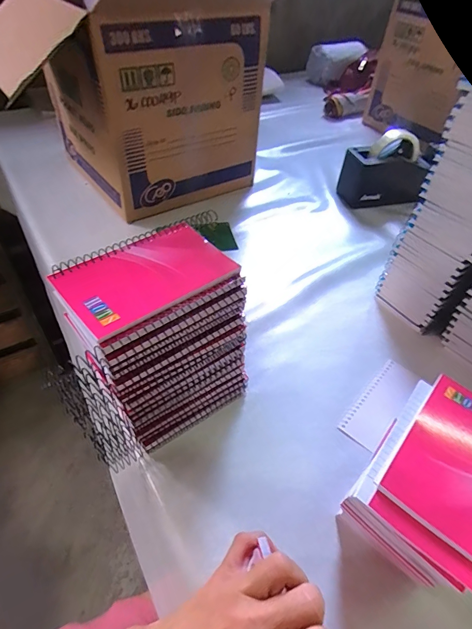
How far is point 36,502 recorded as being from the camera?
1.089 m

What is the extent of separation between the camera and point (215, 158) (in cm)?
65.3

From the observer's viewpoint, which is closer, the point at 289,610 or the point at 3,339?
the point at 289,610

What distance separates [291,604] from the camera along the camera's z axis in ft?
0.723

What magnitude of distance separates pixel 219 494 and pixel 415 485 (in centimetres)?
17.4

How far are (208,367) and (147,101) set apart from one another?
40.3 cm

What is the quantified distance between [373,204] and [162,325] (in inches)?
22.78

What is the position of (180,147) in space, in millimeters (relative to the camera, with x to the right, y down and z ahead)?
(-89, -269, 597)

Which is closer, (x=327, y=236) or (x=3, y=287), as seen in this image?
(x=327, y=236)

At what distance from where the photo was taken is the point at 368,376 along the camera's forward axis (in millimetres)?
454

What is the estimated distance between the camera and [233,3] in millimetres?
517

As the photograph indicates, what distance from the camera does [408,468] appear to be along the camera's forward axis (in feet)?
0.893

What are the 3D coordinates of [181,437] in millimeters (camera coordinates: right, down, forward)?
(-57, 128, 386)

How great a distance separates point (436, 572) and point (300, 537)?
12.0cm

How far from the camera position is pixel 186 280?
32.0 cm

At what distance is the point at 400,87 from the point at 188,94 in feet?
2.019

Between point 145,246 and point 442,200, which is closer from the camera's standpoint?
point 145,246

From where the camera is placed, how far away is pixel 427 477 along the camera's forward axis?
0.883ft

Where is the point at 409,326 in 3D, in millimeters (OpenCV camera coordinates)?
(238, 16, 510)

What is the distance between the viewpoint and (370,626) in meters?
0.289

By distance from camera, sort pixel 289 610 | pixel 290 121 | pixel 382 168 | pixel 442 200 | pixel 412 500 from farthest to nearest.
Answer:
pixel 290 121 → pixel 382 168 → pixel 442 200 → pixel 412 500 → pixel 289 610

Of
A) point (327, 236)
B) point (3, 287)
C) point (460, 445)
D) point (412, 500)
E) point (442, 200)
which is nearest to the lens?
point (412, 500)

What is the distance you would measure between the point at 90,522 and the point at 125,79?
108.9 cm
